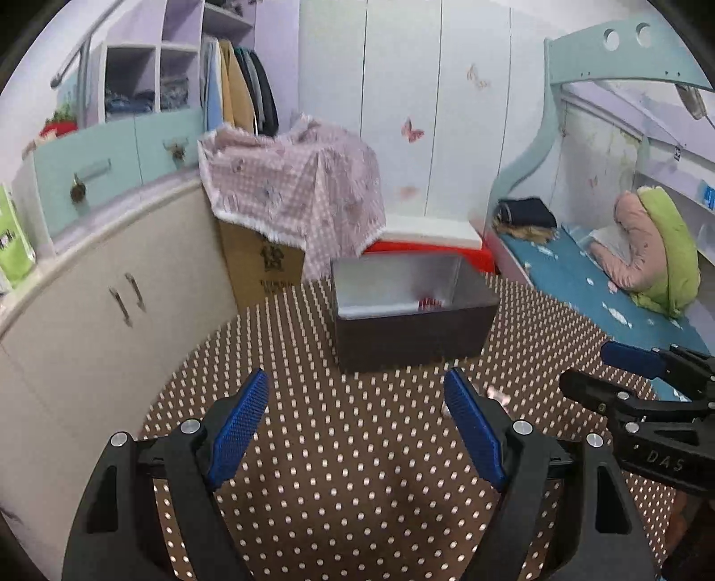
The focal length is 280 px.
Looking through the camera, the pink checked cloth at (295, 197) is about 79.7 centimeters away.
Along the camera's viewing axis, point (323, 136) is 117.0 centimeters out.
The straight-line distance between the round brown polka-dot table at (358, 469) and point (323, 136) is 136.4 centimeters.
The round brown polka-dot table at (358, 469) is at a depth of 17.1 centimeters.
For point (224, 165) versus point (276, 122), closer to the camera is point (224, 165).
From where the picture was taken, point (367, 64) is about 109.1 centimeters away.
